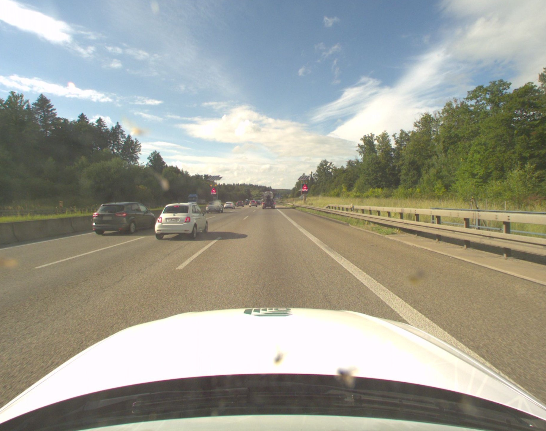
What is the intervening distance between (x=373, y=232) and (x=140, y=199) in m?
76.0

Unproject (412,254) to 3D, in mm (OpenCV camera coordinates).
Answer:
(3842, 1058, 8196)

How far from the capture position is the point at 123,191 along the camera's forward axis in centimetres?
6223

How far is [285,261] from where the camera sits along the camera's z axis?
7460 mm

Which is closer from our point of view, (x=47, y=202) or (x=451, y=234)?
(x=451, y=234)

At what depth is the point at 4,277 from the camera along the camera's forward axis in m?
6.13

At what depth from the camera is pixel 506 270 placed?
6120mm

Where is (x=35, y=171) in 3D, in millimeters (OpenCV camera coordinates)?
(-64165, -11683, 74804)

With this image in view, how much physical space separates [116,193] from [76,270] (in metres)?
58.5

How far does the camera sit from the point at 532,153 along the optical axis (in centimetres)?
4291

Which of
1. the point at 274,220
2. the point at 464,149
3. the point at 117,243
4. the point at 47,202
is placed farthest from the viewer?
the point at 464,149

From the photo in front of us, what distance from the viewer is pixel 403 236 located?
11551mm

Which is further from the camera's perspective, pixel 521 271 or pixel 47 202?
pixel 47 202

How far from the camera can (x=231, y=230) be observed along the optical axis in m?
16.2

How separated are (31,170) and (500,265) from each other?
9712cm

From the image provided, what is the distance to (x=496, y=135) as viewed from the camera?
44.7m

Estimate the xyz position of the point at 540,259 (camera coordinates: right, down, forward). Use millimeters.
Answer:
(5990, 957, 6747)

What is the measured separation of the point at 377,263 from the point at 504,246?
8.67ft

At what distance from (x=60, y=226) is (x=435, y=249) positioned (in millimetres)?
16450

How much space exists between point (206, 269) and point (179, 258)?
1.64 m

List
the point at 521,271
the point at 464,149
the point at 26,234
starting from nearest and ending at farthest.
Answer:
the point at 521,271, the point at 26,234, the point at 464,149

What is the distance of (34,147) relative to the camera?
2880 inches

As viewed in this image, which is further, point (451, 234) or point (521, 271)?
point (451, 234)
